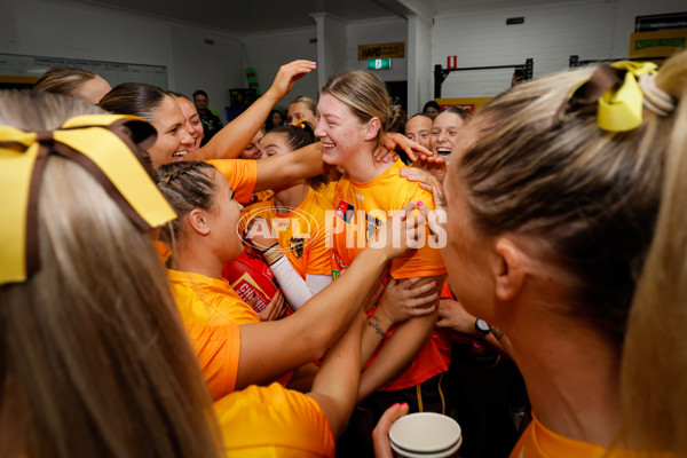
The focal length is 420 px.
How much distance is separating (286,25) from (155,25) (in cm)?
339

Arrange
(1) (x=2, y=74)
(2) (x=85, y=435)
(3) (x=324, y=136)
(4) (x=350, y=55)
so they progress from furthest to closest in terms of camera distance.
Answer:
(4) (x=350, y=55) → (1) (x=2, y=74) → (3) (x=324, y=136) → (2) (x=85, y=435)

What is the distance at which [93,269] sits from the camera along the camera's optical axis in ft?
1.70

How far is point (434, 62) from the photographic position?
33.8 feet

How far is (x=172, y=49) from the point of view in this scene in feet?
34.6

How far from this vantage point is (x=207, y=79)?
11578mm

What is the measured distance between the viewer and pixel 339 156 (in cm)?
220

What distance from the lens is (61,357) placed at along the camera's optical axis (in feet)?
1.64

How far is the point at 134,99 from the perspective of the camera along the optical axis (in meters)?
1.93

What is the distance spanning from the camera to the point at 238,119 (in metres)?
2.28

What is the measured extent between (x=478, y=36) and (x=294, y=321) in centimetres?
1020

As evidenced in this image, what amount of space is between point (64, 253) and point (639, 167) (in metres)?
0.78

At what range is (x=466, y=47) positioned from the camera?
9828 mm

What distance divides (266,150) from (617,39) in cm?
894

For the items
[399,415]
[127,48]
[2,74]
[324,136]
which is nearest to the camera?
[399,415]

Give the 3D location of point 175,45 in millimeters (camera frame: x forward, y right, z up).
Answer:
(10641, -4252, 4658)

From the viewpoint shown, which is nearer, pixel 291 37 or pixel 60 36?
pixel 60 36

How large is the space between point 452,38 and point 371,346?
998cm

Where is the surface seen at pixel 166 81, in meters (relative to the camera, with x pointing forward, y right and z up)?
(10.44, -4.40, 3.66)

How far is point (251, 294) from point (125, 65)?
952 centimetres

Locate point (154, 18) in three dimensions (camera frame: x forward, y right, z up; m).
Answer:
(10.06, -4.54, 5.04)

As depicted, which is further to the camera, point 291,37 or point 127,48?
point 291,37

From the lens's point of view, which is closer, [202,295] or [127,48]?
[202,295]
